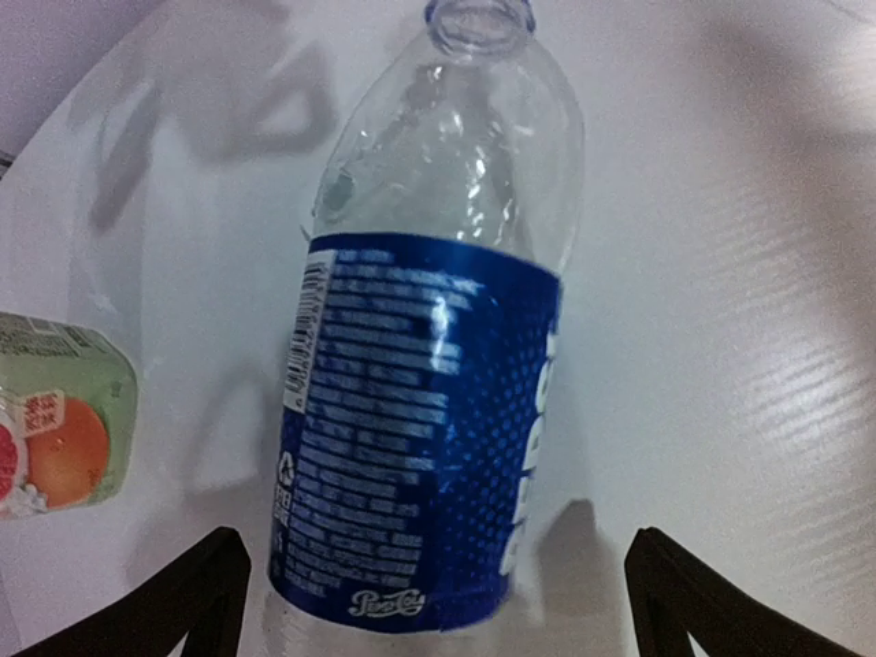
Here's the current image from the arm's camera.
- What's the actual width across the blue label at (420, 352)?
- 5.0 cm
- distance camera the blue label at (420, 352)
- 7.8 cm
